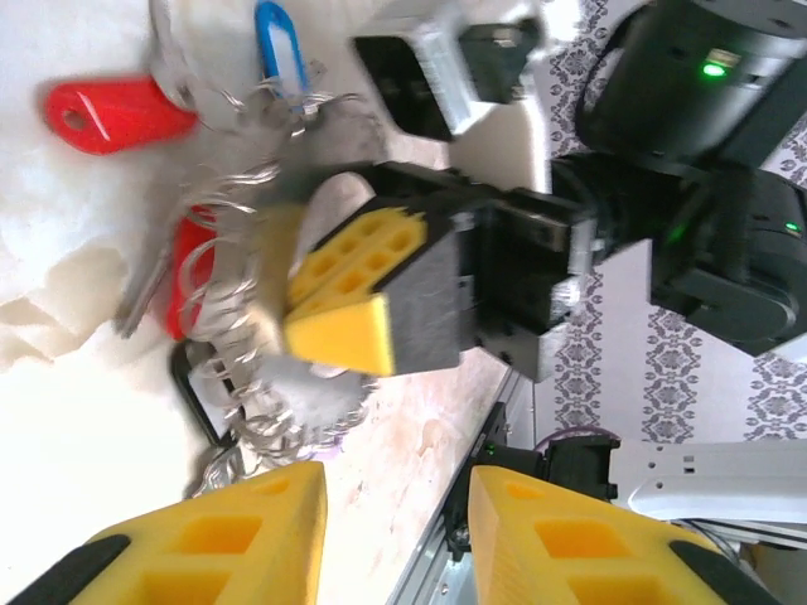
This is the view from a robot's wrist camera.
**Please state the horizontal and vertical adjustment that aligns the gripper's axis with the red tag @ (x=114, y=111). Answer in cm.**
Aligning the claw with the red tag @ (x=114, y=111) in the gripper's own frame takes 8.6 cm to the left and 6.0 cm up.

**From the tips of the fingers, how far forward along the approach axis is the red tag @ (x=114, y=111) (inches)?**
Approx. 3.5 in.

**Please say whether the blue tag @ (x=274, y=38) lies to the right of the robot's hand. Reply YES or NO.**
NO

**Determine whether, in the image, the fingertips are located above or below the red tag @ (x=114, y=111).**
In the image, the fingertips are below the red tag @ (x=114, y=111).

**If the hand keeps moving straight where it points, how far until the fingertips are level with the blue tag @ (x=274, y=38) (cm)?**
About 17.6 cm.

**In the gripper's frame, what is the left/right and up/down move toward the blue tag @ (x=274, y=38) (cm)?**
It's 5.5 cm to the left and 8.3 cm up in the gripper's frame.

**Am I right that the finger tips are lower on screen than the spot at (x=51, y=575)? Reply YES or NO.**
NO.

